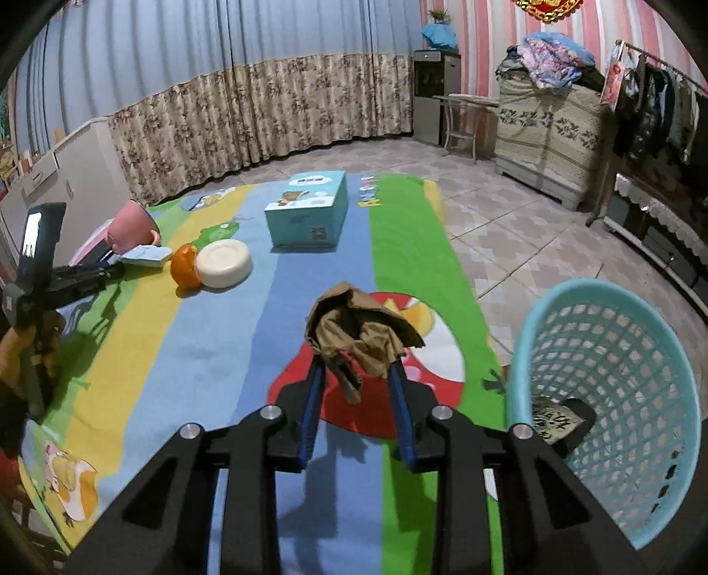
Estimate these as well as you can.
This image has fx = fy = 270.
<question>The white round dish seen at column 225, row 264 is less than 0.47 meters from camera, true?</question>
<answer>yes</answer>
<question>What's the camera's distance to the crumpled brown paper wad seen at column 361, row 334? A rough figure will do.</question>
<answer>0.1 meters</answer>
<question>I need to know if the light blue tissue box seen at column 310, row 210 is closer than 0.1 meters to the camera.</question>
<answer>no</answer>
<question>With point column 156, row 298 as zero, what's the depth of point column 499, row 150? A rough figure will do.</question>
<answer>1.4 meters</answer>
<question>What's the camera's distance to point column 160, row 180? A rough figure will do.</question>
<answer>1.7 meters</answer>
